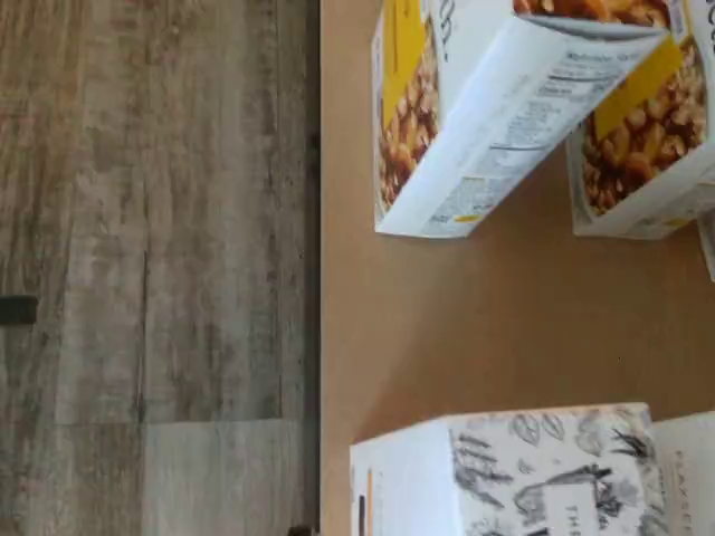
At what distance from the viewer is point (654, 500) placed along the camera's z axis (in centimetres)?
19.3

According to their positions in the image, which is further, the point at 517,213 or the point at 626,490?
the point at 517,213

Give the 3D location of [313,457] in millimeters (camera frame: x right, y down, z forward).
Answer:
(-34, 112, 429)

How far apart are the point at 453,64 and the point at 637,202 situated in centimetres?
16.7

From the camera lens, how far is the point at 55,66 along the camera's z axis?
471 mm

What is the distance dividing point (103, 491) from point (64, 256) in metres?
0.149

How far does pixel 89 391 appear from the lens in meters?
0.414

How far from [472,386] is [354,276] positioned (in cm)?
9.3

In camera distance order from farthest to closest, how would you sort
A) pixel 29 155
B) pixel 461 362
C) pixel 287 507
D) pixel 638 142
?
pixel 29 155 > pixel 287 507 > pixel 461 362 > pixel 638 142

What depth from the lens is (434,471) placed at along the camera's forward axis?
204 mm

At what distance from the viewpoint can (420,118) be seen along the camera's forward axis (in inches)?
11.91

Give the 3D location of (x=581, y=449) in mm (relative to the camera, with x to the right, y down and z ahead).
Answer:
(61, 48, 194)

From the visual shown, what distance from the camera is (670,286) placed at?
1.409ft

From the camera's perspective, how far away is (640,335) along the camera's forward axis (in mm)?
416

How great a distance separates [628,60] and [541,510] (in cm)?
15.3

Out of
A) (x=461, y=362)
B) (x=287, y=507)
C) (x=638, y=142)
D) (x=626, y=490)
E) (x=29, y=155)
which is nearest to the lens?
(x=626, y=490)

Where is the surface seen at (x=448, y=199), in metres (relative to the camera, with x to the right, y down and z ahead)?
(0.042, -0.042, 0.345)

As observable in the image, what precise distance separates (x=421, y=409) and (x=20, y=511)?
0.237m

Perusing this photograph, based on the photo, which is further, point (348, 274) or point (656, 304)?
point (656, 304)

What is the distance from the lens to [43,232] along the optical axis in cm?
43.6

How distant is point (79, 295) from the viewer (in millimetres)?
429

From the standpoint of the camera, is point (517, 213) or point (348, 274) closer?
point (348, 274)

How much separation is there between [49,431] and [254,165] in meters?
0.216
